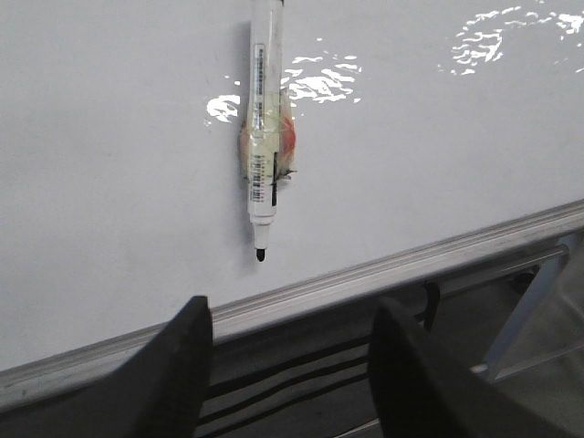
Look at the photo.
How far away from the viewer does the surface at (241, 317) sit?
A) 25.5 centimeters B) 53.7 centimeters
A
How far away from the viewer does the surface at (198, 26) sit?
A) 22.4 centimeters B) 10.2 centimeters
A
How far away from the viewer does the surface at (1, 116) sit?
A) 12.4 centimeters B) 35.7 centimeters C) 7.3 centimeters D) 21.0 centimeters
D
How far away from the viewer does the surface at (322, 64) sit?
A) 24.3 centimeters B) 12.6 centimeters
A
